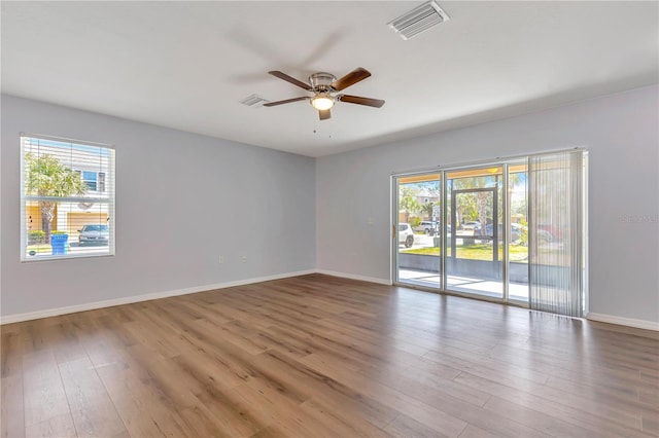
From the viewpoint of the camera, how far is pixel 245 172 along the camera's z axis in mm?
6023

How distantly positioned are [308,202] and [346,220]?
3.67 ft

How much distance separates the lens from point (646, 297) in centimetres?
348

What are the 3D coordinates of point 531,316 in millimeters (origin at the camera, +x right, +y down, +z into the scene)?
(2678, 1288, 3953)

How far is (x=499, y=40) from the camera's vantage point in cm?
252

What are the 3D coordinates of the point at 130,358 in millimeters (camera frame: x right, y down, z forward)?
(-1839, 1288, 2756)

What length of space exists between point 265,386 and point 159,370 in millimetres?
977

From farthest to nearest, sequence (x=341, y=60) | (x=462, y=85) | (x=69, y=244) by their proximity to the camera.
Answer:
(x=69, y=244) → (x=462, y=85) → (x=341, y=60)

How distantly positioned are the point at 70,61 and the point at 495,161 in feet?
17.8

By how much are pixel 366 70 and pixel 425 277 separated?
13.3 ft

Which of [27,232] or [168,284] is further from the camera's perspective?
[168,284]

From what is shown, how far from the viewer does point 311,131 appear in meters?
5.09

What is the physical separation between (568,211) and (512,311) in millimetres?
1535

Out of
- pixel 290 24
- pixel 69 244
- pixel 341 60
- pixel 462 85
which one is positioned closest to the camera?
pixel 290 24

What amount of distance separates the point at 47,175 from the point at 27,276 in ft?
4.36

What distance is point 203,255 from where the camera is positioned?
17.7 feet

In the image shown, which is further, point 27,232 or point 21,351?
point 27,232

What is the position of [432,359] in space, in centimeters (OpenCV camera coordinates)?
(95, 129, 273)

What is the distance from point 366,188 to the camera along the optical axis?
6367mm

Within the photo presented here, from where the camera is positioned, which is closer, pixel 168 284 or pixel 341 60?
pixel 341 60

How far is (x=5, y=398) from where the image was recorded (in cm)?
212

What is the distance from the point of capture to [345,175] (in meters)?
6.73

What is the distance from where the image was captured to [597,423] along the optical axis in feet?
6.15
